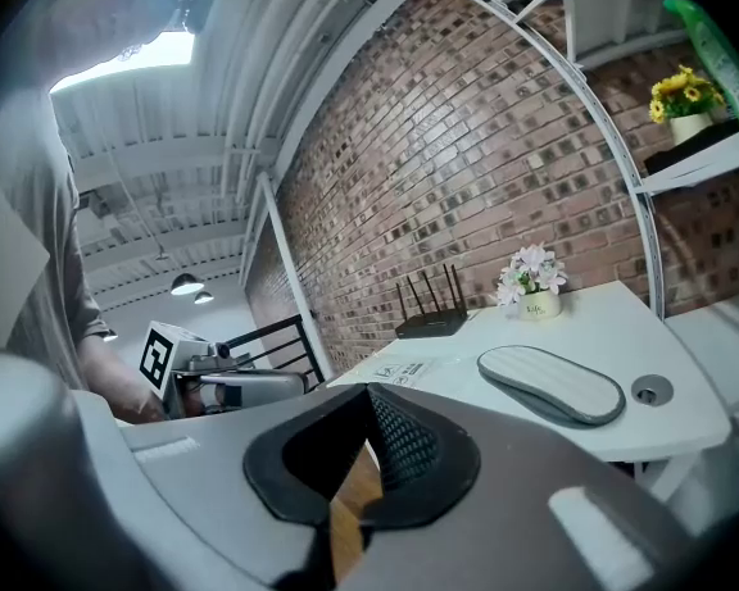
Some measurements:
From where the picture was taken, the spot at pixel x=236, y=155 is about 1.46 metres away.
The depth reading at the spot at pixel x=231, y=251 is 3.60 metres.
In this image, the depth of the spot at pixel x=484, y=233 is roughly 0.66 metres.
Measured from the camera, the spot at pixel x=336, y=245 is 1.34 metres away.
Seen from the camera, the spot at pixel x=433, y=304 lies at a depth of 0.92 metres.
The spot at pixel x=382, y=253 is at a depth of 1.05 metres.
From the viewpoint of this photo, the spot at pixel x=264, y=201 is 2.13 metres away.
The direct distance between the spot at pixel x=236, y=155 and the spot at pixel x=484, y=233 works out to 2.27 metres.
